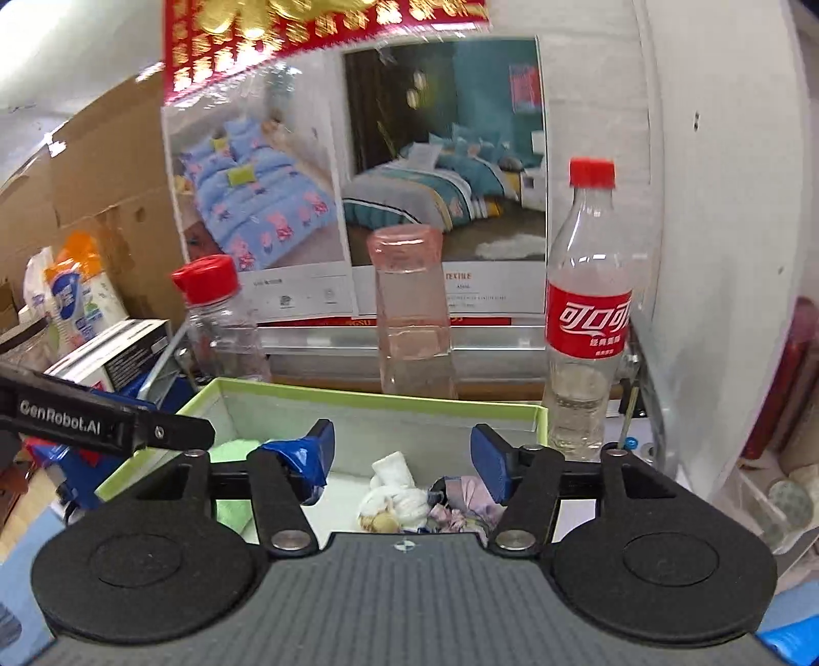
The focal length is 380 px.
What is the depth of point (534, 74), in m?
0.268
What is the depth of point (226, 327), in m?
0.303
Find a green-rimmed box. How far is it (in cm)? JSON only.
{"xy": [373, 426], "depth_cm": 27.8}
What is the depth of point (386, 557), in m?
0.052
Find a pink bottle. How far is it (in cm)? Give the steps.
Position in the image: (410, 294)
Endpoints: (377, 316), (447, 310)
Apparent span = √((447 - 377)² + (316 - 310)²) = 70 px
Real span ≈ 5.2 cm
Distance = focal length · real span / apparent span = 380 · 5.2 / 70 = 28.2 cm
